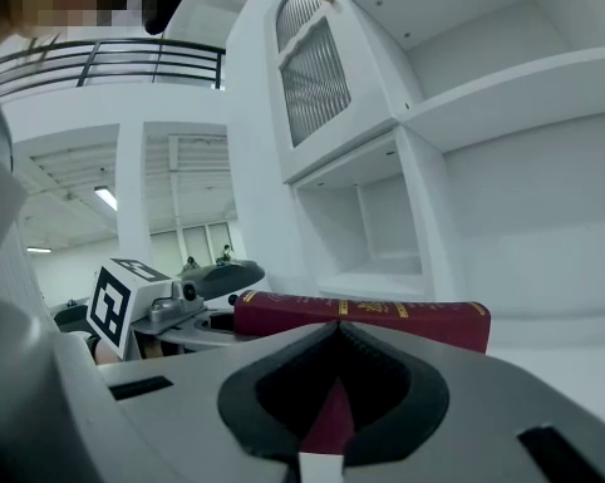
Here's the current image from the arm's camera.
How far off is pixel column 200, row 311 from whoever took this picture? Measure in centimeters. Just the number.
19.9
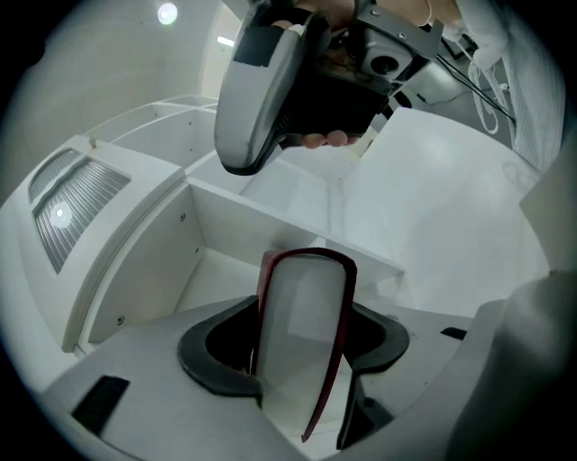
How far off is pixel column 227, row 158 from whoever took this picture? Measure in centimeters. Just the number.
6.4
